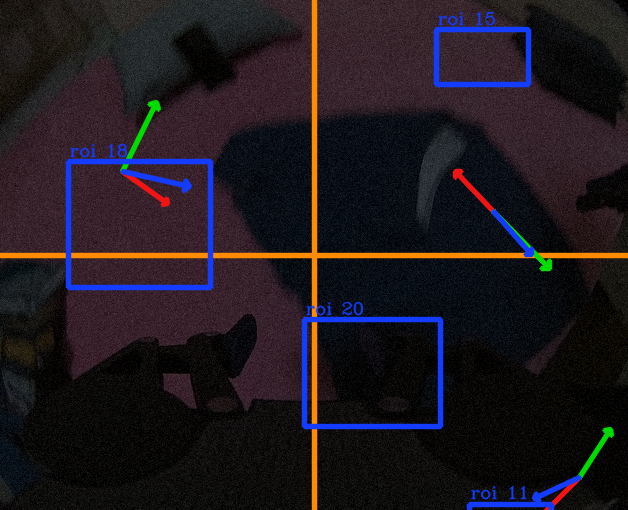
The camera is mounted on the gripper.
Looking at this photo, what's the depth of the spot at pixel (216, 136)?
Along the camera's viewing axis, the spot at pixel (216, 136) is 46.0 cm out.
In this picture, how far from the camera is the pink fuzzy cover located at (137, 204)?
Judging by eye, the pink fuzzy cover located at (137, 204) is 43.2 cm from the camera.
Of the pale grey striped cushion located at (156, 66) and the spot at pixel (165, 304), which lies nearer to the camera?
Between the pale grey striped cushion located at (156, 66) and the spot at pixel (165, 304), the one more in the foreground is the spot at pixel (165, 304).
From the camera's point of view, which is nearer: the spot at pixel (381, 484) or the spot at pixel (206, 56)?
Of the spot at pixel (381, 484) and the spot at pixel (206, 56), the shallower in depth is the spot at pixel (381, 484).
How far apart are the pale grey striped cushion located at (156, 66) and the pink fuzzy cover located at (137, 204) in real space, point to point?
The distance of the pale grey striped cushion located at (156, 66) from the pink fuzzy cover located at (137, 204) is about 29.2 cm.
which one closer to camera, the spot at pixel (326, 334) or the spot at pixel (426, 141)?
Of the spot at pixel (326, 334) and the spot at pixel (426, 141), the lower depth value goes to the spot at pixel (326, 334).
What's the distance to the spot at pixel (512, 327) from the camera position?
The camera sees the spot at pixel (512, 327) at a depth of 31.1 cm.
